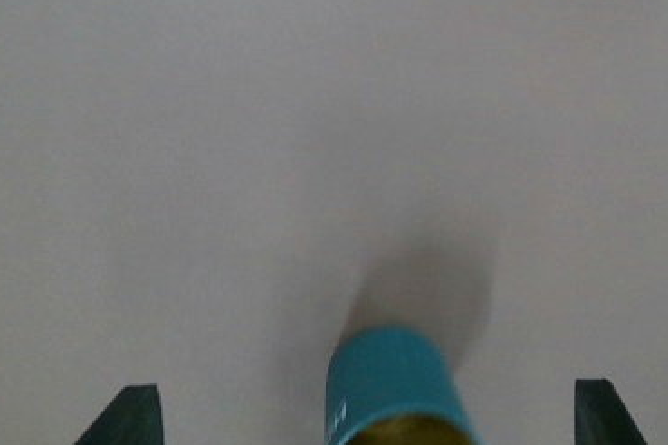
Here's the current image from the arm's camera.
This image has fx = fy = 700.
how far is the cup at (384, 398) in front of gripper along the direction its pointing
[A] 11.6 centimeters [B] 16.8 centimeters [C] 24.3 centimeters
[B]
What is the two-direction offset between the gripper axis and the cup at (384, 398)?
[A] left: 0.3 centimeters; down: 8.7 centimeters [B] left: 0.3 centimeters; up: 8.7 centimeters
[A]
